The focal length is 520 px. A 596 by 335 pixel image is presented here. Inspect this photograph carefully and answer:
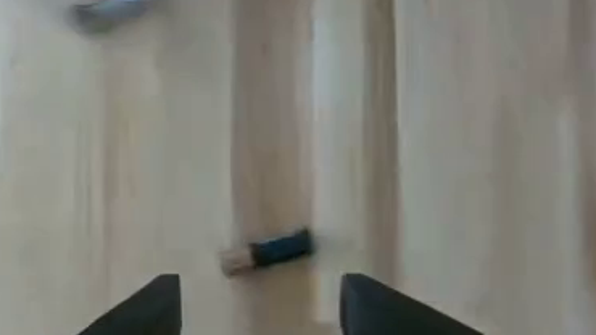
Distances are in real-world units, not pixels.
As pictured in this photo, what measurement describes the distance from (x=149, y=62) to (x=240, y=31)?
0.178ft

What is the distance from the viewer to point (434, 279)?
27.4 centimetres

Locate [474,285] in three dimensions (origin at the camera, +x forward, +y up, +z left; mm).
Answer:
(275, -60, -88)

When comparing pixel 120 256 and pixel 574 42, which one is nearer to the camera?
pixel 120 256

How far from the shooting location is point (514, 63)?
0.294m

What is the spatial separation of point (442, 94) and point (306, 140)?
0.244 ft

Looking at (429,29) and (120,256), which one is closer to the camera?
(120,256)

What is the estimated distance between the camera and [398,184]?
0.925 feet

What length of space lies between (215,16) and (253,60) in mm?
34

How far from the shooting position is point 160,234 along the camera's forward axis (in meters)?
0.274

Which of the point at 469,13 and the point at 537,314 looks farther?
the point at 469,13

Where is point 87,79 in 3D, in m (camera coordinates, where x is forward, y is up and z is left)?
(0.288, 0.051, 0.120)

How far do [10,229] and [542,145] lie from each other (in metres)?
0.289

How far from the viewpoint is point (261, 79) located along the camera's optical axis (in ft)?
0.951

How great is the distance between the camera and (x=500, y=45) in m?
0.296

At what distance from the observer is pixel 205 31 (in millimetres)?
294

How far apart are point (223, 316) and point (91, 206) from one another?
9.5cm

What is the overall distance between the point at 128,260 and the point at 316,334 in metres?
0.108

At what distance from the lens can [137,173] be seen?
280 mm

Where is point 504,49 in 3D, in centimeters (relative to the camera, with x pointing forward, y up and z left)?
(29.5, 6.1, -10.6)

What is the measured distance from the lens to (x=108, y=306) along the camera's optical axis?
26.7 cm
